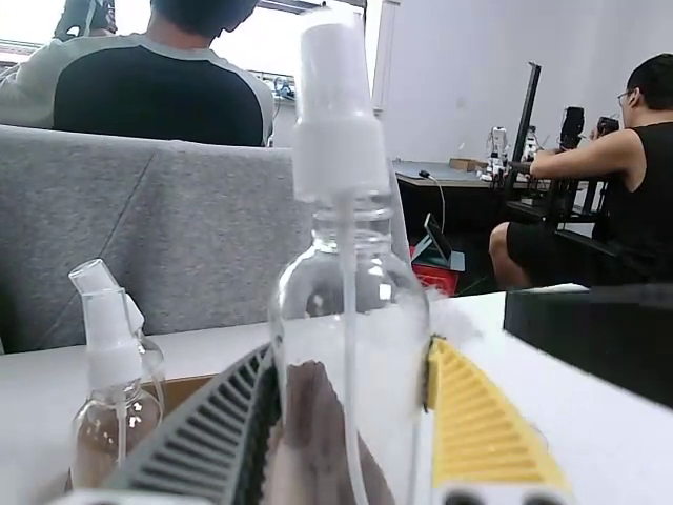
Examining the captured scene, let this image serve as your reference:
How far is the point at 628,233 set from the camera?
56.40 inches

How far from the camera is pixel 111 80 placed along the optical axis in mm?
743

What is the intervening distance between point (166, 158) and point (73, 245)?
13.3cm

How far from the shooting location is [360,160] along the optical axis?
10.0 centimetres

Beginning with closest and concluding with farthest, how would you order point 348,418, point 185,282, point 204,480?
1. point 204,480
2. point 348,418
3. point 185,282

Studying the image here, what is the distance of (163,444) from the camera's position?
8.8 centimetres

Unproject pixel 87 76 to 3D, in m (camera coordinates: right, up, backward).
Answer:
(-0.385, 0.275, -0.731)

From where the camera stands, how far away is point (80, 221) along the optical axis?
1.584 feet

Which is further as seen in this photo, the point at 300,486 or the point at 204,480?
the point at 300,486

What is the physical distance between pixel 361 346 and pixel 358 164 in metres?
0.04

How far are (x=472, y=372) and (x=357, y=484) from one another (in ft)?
0.14

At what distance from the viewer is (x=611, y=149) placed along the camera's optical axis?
1410mm

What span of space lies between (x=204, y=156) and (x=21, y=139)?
0.529 feet

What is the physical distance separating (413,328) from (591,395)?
1.348 feet

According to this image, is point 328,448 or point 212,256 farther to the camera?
point 212,256

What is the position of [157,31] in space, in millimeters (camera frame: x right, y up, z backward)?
(-301, 372, -790)

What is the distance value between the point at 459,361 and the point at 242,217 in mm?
453

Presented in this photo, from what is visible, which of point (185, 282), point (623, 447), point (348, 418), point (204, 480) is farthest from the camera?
point (185, 282)

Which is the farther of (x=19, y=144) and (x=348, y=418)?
(x=19, y=144)

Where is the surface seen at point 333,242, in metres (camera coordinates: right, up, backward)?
(-0.001, 0.003, -0.109)

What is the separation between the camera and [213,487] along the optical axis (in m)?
0.08

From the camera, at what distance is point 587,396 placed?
44.2cm

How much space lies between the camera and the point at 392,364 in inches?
4.48
